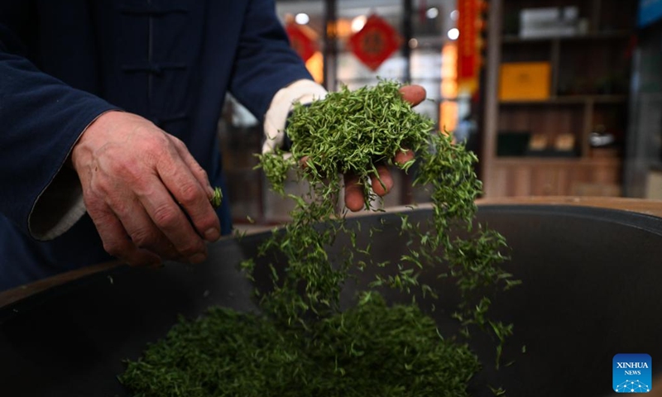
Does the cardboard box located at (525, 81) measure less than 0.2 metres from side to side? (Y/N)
N
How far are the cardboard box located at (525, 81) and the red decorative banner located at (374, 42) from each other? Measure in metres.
1.03 metres
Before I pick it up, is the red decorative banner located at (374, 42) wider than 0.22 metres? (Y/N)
Y
